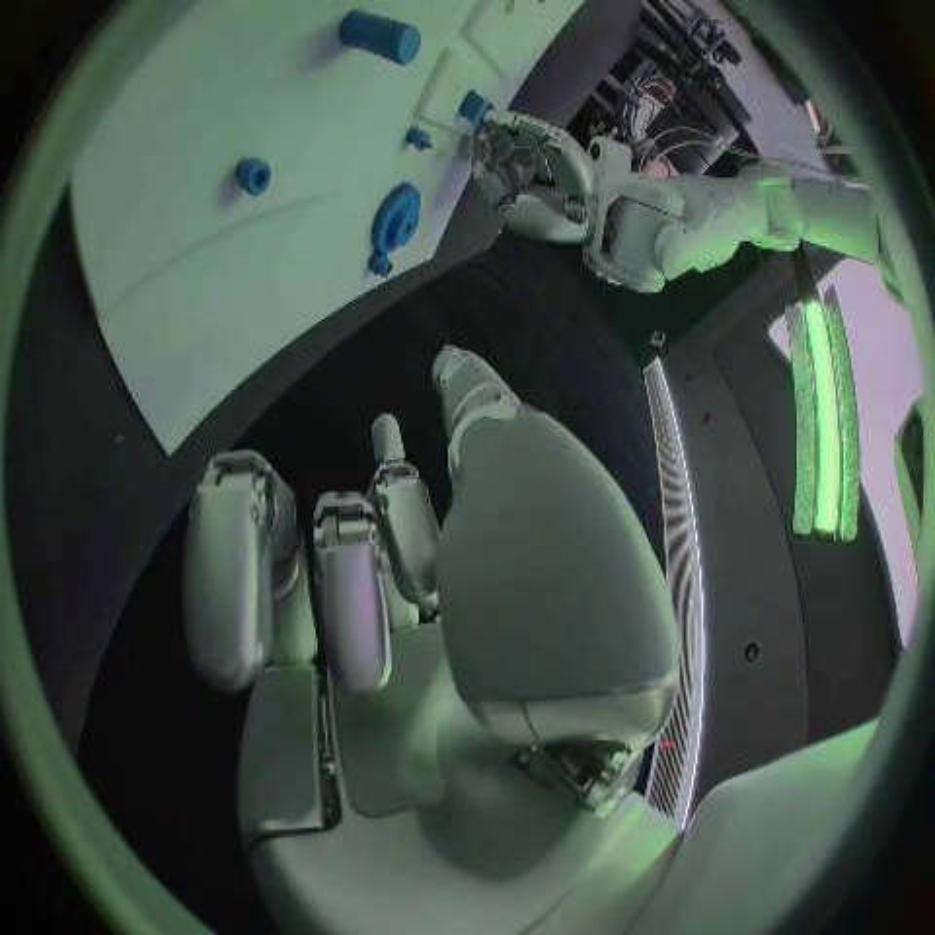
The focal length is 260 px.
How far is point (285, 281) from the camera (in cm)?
14.9
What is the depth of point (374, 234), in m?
0.20
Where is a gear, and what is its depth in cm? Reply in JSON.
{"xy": [398, 217], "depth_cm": 20.0}
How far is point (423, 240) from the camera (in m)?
0.30
